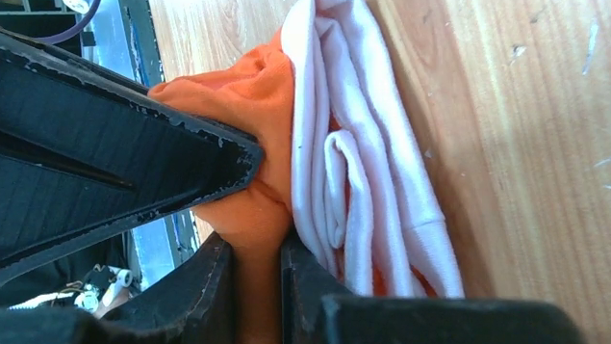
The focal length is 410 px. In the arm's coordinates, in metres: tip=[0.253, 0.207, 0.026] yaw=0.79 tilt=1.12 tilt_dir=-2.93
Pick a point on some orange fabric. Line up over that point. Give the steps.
Orange fabric: pixel (241, 95)
Spot straight below the gripper: (309, 222)
Offset right in the picture: about 0.007 m (measured parallel to the ground, though from here the point appears left of the landing spot)
Offset up in the picture: about 0.051 m
Picture right, in the arm's axes = (cos(yaw), sin(yaw)) = (cos(0.79), sin(0.79)) = (0.704, 0.710)
Picture up, in the arm's axes = (-sin(yaw), cos(yaw)) = (-0.710, 0.704)
Move = offset right * picture right + offset up * picture up = 0.007 * (0.704, 0.710) + 0.051 * (-0.710, 0.704) = (-0.031, 0.041) m
Target = tip + move = (0.253, 0.207) + (-0.031, 0.041) = (0.222, 0.248) m
Distance to move = sqrt((-0.031)^2 + 0.041^2) = 0.051 m
Already lined up (within 0.02 m)? 0.051 >= 0.02, so no
